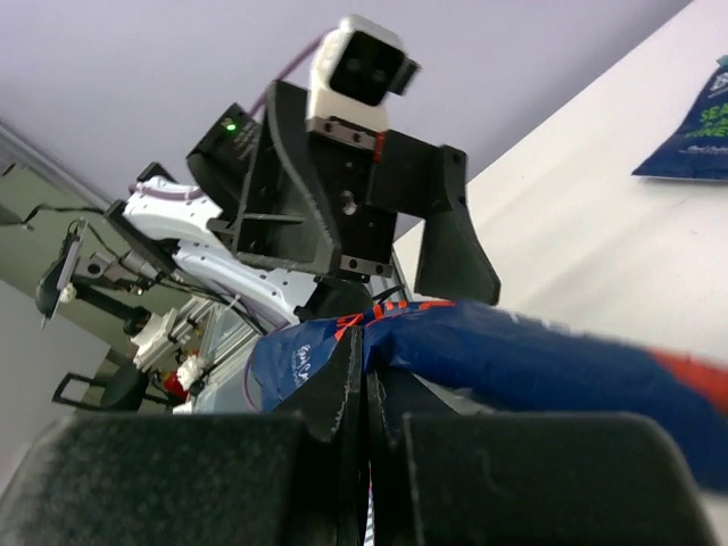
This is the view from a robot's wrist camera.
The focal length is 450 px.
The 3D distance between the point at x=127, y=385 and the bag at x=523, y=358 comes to 230.4 cm.
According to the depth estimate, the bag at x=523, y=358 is 10.3 cm from the camera.
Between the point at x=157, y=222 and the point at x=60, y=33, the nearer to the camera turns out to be the point at x=157, y=222.
